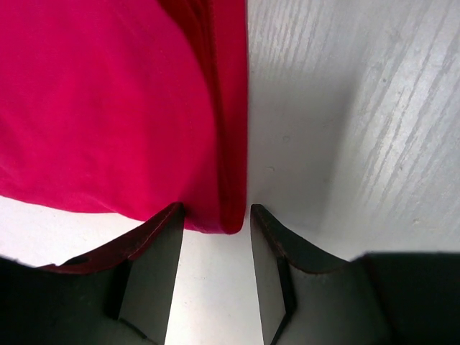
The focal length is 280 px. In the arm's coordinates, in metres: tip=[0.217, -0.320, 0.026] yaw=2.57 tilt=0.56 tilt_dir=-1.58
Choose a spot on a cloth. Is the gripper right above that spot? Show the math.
Cloth: at (123, 93)
Where the gripper would land: (216, 208)
Offset right in the image ≈ -0.048 m
Offset up in the image ≈ 0.058 m
Image right, in the arm's axes = (cos(yaw), sin(yaw)) = (cos(2.57), sin(2.57)) = (-0.841, 0.541)
Image up, in the arm's axes = (-sin(yaw), cos(yaw)) = (-0.541, -0.841)
Move = offset right · image right + offset up · image up = -0.048 · (-0.841, 0.541) + 0.058 · (-0.541, -0.841) = (0.009, -0.075) m
Target = tip + move = (0.217, -0.320) + (0.009, -0.075) = (0.226, -0.395) m
Distance to move = √(0.009² + (-0.075)²) = 0.076 m
Lined up (within 0.02 m)? 0.076 ≥ 0.02, so no
